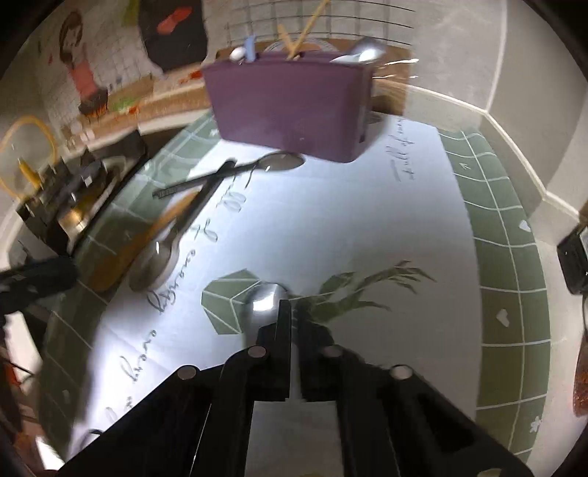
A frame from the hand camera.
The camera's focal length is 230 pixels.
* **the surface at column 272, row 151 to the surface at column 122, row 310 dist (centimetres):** 22
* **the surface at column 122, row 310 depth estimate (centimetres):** 15
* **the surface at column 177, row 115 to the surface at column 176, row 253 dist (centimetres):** 36
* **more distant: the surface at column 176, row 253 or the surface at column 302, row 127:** surface at column 302, row 127
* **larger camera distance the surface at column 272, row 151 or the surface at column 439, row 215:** surface at column 272, row 151
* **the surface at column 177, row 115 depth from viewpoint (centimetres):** 36
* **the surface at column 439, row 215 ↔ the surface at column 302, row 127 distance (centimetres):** 15
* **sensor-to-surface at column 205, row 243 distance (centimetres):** 18
